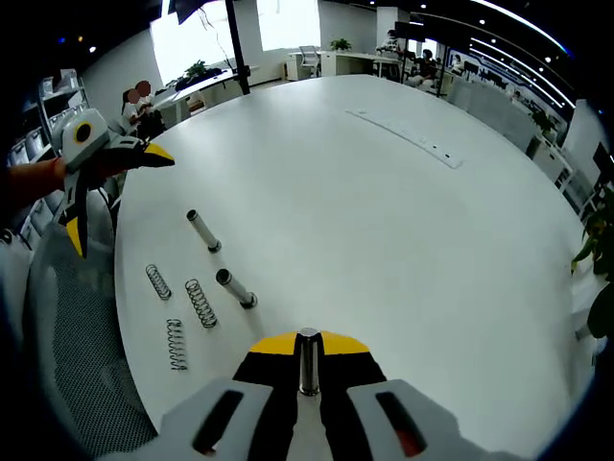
[INFO] deeper of the spot at pixel (406, 308) and the spot at pixel (388, 205): the spot at pixel (388, 205)
[INFO] estimated 3D distance, the spot at pixel (406, 308) to the spot at pixel (283, 261): 12.9 centimeters
[INFO] the spot at pixel (437, 170) range from camera: 28.1 centimeters
[INFO] the spot at pixel (327, 201) distance to camera: 24.6 centimeters
[INFO] camera-to-spot at pixel (158, 308) distance: 17.2 centimeters
[INFO] the spot at pixel (478, 287) depth (from camera): 16.6 centimeters
[INFO] straight-line distance the spot at pixel (478, 287) to the spot at pixel (437, 170): 20.8 centimeters
